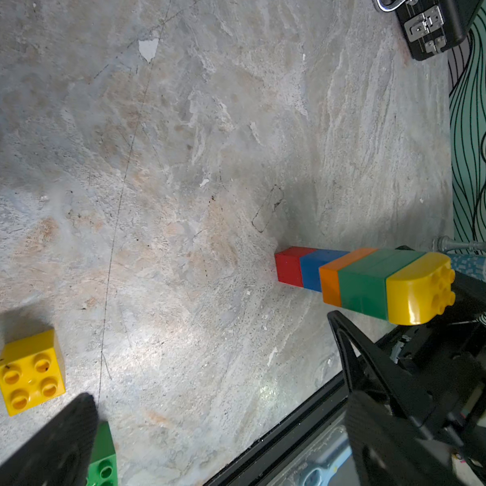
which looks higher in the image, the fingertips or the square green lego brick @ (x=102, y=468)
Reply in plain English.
The fingertips are higher in the image.
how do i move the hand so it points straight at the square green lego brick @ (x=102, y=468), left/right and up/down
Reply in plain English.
Move 0.085 meters left and 0.133 meters down.
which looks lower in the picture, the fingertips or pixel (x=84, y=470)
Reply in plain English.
Pixel (x=84, y=470) is lower in the picture.
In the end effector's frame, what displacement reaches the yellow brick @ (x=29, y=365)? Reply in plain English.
Move the gripper 0.121 meters left, 0.052 meters down and 0.061 meters forward.
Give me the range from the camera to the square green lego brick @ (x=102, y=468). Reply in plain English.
Depth: 0.196 meters.
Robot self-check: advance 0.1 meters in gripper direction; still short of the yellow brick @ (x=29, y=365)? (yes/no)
No.
